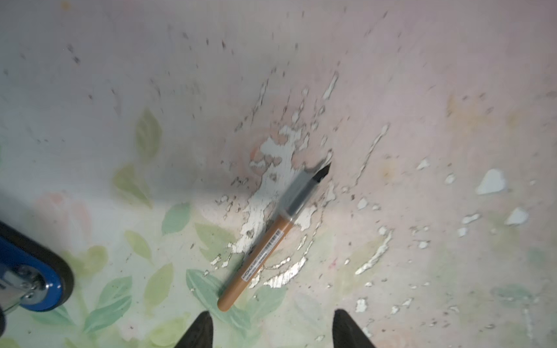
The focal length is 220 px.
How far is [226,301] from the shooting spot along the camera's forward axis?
0.492 ft

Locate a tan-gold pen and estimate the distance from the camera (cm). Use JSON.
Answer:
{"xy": [261, 247], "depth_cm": 14.8}

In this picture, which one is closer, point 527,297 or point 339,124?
point 339,124

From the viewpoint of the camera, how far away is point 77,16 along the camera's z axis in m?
0.132

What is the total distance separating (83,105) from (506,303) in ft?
1.115

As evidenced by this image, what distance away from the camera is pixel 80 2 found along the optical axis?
13.1cm

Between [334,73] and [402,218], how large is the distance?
106 mm

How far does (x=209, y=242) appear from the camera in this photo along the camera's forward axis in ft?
0.502

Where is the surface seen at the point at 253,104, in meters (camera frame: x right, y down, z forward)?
(-0.017, -0.041, 0.144)

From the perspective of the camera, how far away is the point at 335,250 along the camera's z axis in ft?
0.526

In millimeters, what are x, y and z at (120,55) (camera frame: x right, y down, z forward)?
(-96, -66, 136)

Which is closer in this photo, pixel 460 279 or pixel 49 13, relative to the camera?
pixel 49 13

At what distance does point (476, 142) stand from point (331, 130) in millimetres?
102

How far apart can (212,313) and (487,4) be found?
0.266 m

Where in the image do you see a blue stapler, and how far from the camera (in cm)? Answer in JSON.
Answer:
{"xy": [17, 268], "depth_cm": 13.8}

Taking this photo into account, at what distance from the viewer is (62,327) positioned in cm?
15.2

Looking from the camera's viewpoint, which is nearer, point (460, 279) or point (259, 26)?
point (259, 26)

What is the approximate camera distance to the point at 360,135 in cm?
15.2

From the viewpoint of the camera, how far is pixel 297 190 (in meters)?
0.152
